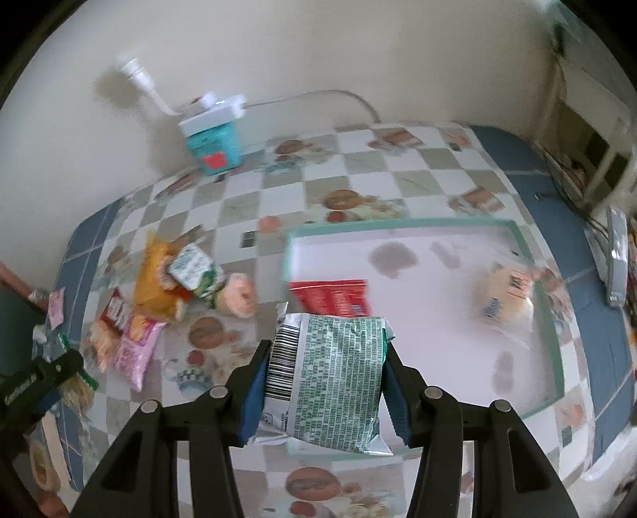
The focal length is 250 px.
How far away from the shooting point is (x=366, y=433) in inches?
3.35

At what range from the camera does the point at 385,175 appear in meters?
0.334

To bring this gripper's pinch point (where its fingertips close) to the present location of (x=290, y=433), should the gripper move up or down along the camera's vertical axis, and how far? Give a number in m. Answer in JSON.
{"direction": "down", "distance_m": 0.025}

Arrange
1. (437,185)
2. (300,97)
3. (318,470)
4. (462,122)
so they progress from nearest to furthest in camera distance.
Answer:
(318,470)
(437,185)
(300,97)
(462,122)

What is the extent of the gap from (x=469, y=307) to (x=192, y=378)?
31.8 cm

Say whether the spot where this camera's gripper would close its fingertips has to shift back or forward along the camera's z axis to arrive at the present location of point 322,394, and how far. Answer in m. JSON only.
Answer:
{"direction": "back", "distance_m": 0.037}

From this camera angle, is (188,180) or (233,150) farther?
(188,180)

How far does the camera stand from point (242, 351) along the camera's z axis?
245mm

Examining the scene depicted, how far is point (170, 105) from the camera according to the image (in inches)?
11.63

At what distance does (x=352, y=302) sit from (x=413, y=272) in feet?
0.298

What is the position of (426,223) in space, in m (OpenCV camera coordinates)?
(0.120, -0.067, 0.262)

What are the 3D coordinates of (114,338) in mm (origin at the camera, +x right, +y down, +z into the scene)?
(-290, 81, 243)

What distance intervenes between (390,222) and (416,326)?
0.117m

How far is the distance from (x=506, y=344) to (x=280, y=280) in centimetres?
26.7

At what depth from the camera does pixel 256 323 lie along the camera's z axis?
0.844 feet

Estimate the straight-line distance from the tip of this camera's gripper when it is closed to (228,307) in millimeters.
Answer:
146

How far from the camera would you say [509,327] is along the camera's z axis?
21.1 centimetres

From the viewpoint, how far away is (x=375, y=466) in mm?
177

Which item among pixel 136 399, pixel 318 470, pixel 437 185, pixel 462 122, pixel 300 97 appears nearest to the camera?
pixel 318 470

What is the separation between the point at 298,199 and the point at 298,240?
0.085 m

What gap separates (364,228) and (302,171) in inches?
6.53

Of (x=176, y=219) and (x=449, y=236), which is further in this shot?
(x=176, y=219)

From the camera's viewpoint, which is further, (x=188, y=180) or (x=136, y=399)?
(x=188, y=180)

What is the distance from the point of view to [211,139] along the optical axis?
0.321m

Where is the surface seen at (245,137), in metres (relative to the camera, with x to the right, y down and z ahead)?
(-0.151, -0.281, 0.407)

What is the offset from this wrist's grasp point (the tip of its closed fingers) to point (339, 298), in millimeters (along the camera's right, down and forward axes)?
(14, -21, 87)

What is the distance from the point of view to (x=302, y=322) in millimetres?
106
